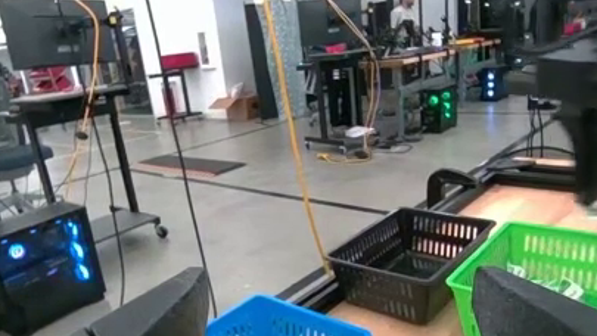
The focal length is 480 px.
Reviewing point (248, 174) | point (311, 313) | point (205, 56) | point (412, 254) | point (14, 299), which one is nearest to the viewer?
point (311, 313)

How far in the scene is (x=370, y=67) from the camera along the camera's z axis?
3945mm

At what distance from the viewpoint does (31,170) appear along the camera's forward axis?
8.868ft

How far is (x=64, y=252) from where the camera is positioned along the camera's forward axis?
199.9 cm

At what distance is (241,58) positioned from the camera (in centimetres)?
538.3

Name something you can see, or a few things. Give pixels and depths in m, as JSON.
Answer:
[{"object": "black bin", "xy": [401, 261], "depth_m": 0.524}]

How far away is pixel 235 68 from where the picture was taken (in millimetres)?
5334

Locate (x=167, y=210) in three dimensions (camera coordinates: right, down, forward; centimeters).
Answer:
(-84.9, 27.3, 306.9)

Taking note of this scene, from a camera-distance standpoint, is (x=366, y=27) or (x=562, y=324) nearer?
(x=562, y=324)

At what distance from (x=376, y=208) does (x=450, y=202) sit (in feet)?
6.64

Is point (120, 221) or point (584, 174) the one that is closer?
point (584, 174)

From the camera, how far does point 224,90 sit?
525.0 centimetres

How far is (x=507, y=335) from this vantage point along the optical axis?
89 mm

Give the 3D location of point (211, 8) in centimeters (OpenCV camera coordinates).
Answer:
(-91.4, -167.1, 510.4)

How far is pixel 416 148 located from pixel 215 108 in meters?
2.49

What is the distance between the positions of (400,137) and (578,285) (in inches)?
140.52

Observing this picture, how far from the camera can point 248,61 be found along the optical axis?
215.56 inches

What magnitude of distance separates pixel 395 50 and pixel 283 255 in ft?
7.71
